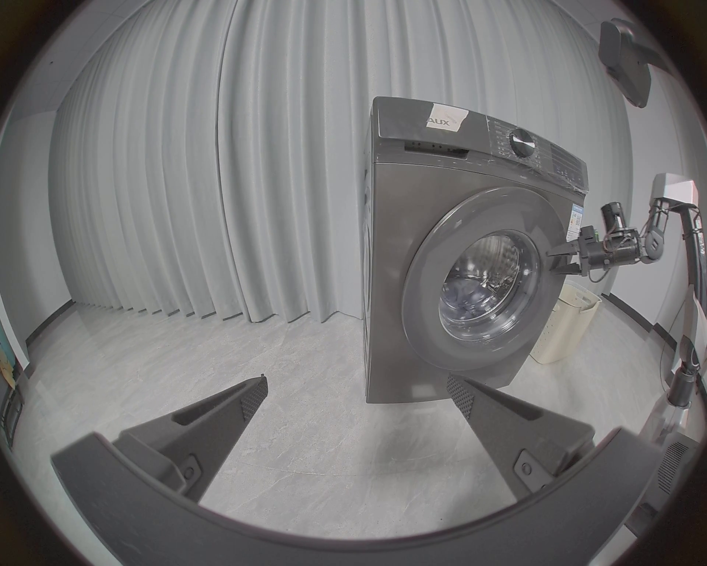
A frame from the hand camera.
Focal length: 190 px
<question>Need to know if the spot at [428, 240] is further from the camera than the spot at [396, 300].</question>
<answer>Nope.</answer>
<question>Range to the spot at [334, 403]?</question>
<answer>619 mm.</answer>
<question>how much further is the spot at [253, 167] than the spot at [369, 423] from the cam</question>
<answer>167 mm.</answer>
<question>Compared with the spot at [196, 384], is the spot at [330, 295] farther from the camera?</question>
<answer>Yep.</answer>
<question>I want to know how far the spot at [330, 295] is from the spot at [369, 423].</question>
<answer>656 mm.</answer>
